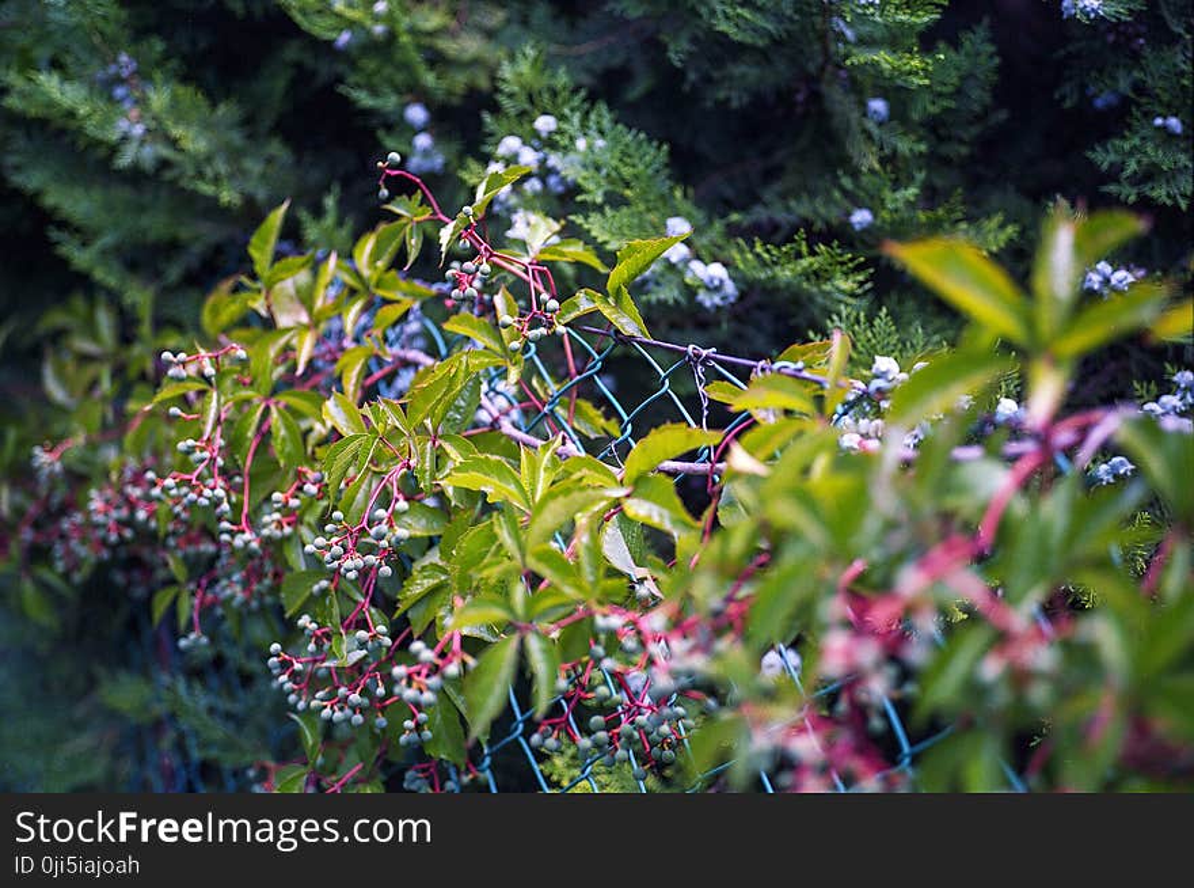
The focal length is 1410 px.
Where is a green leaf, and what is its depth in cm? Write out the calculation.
Pixel: (968, 284)
Opposite edges: (889, 242), (1027, 325)
Apparent size = √((1027 - 889)² + (325 - 242)²) = 161 px
Physical size ≈ 8.0 cm
Depth = focal length × physical size / apparent size = 1410 × 8.0 / 161 = 70.1 cm
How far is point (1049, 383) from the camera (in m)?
0.688
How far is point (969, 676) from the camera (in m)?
0.697
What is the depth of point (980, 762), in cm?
69.2
